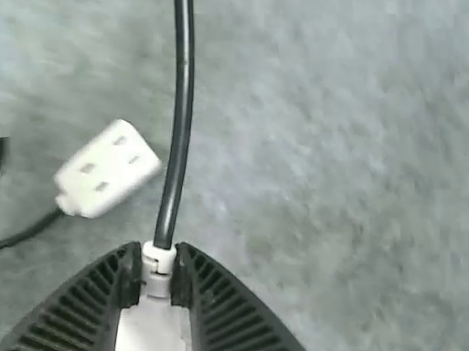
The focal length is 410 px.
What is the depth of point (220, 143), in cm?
23.2
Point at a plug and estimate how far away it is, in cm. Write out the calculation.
Position in the image: (116, 162)
Endpoints: (60, 208), (144, 140)
Apparent size = √((144 − 60)² + (208 − 140)²) = 108 px
Real size ≈ 5.9 cm
Depth = focal length × real size / apparent size = 410 × 5.9 / 108 = 22.4 cm
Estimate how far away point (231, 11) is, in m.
0.234
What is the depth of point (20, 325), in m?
0.090
